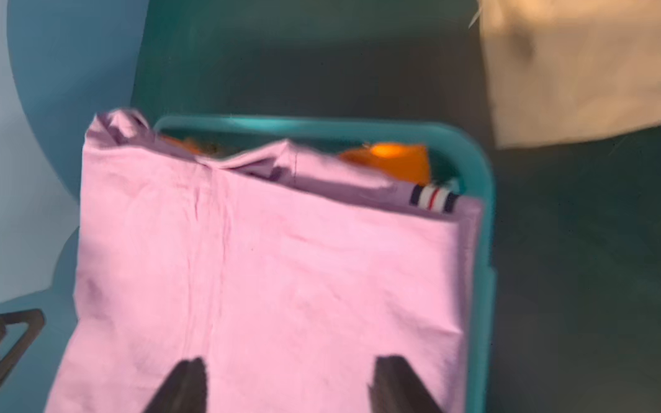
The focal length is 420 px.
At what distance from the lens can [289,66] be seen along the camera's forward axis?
0.434 m

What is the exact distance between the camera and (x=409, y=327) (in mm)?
192

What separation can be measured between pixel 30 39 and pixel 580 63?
691 millimetres

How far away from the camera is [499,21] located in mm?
302

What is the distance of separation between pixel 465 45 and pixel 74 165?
63.3 cm

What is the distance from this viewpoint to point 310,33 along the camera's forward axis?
0.418m

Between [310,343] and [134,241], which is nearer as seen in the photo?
[310,343]

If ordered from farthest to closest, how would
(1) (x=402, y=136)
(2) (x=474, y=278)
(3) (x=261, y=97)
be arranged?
(3) (x=261, y=97)
(1) (x=402, y=136)
(2) (x=474, y=278)

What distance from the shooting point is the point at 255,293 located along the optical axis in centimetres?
25.2

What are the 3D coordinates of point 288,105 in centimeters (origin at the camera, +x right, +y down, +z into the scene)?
(-4.5, -10.1, 43.0)

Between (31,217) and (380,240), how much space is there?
0.675m

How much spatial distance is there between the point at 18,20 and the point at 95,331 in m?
0.480

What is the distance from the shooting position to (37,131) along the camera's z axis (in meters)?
0.603

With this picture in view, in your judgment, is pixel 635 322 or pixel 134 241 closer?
pixel 635 322

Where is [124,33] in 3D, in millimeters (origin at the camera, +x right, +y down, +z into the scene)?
(-353, -277, 651)

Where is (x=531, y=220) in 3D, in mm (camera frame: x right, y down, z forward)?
(127, 6, 291)

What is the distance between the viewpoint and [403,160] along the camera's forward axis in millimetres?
217

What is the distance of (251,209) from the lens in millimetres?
250

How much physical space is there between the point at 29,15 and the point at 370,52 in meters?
0.539

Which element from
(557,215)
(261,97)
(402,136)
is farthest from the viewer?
(261,97)

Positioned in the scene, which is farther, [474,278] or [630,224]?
[630,224]

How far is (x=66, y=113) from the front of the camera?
624 millimetres

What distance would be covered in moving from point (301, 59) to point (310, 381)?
0.993 feet
